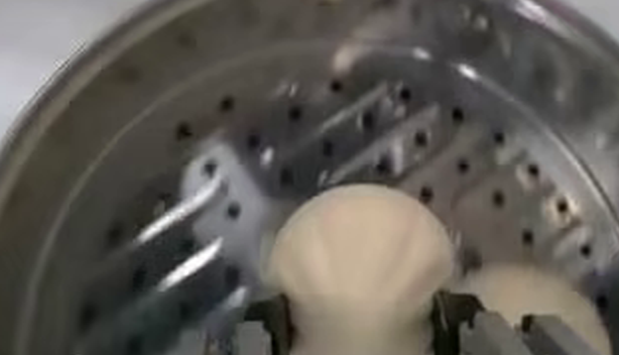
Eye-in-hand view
Please tell me the depth of the steamer at <46, 240> as seen from the camera.
Options: 5 in | 2 in | 10 in | 21 in
10 in

Give me the range from the camera to pixel <78, 348>.
Options: 2 in | 6 in | 11 in | 3 in
11 in

What's the difference between how far pixel <469, 24> is and how far pixel <6, 238> is from the camera?
Options: 2 in | 1 in
2 in

